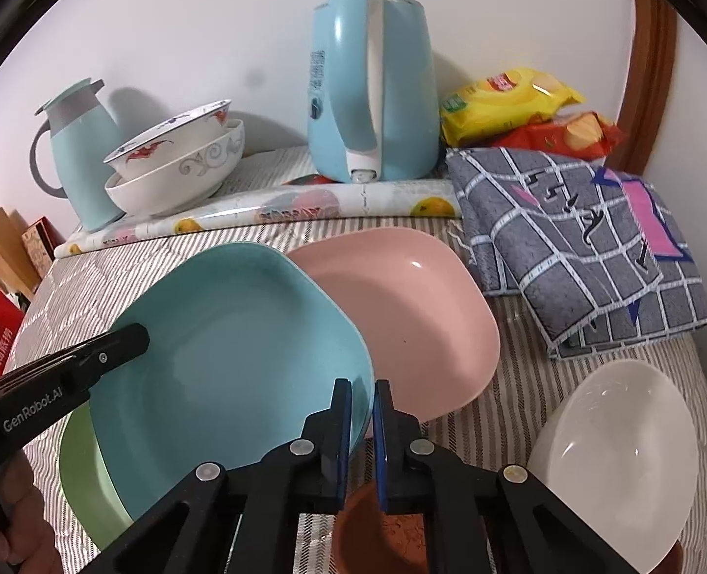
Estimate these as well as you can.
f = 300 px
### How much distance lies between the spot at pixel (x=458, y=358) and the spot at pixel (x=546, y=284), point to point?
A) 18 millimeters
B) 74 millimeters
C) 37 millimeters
B) 74 millimeters

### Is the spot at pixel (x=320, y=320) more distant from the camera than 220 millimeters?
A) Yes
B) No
B) No

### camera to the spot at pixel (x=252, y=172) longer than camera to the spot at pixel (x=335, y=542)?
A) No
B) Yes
B) Yes

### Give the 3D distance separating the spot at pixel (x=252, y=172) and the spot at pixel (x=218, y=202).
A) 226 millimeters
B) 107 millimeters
B) 107 millimeters

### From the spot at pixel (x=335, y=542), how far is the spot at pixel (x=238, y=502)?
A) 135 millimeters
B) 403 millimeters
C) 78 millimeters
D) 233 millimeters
C) 78 millimeters

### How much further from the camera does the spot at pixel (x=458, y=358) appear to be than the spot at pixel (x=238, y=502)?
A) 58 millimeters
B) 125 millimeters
B) 125 millimeters

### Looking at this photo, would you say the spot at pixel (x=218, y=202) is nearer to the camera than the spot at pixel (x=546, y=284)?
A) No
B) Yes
A) No

